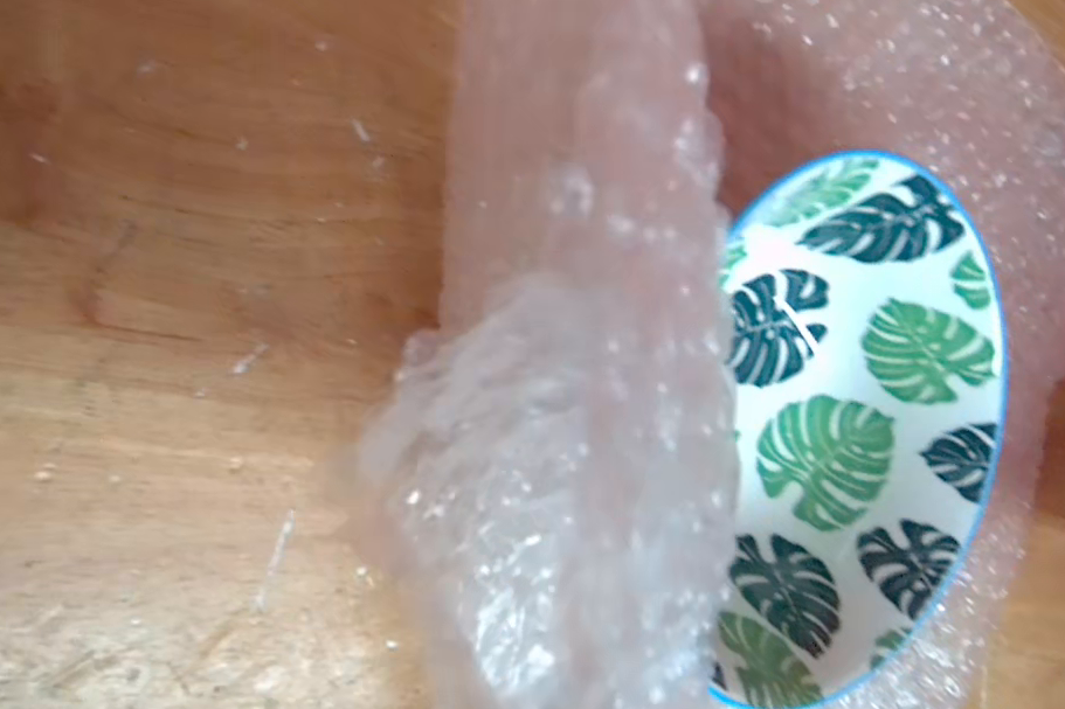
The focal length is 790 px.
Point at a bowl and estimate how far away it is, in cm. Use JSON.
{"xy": [872, 433], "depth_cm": 22.8}
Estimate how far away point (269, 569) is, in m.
0.179
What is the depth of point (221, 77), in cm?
15.9
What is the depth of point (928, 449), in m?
0.222
